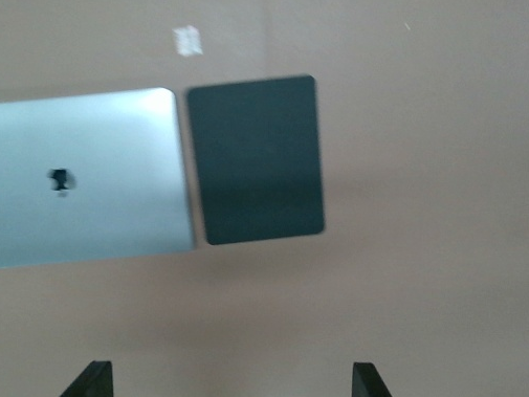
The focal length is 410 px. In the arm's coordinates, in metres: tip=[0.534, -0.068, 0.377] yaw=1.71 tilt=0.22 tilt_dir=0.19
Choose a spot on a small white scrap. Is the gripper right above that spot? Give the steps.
Small white scrap: at (186, 36)
Spot straight below the gripper: (246, 177)
Offset right in the image ≈ -0.067 m
Offset up in the image ≈ 0.173 m
Image right, in the arm's axes = (cos(yaw), sin(yaw)) = (cos(1.71), sin(1.71)) = (-0.139, 0.990)
Image up, in the arm's axes = (-sin(yaw), cos(yaw)) = (-0.990, -0.139)
Move = offset right × image right + offset up × image up = -0.067 × (-0.139, 0.990) + 0.173 × (-0.990, -0.139) = (-0.162, -0.090) m
New position = tip + move = (0.534, -0.068) + (-0.162, -0.090) = (0.372, -0.158) m
Distance to move = √((-0.162)² + (-0.090)²) = 0.185 m
Lined up (within 0.02 m)? 0.185 ≥ 0.02, so no
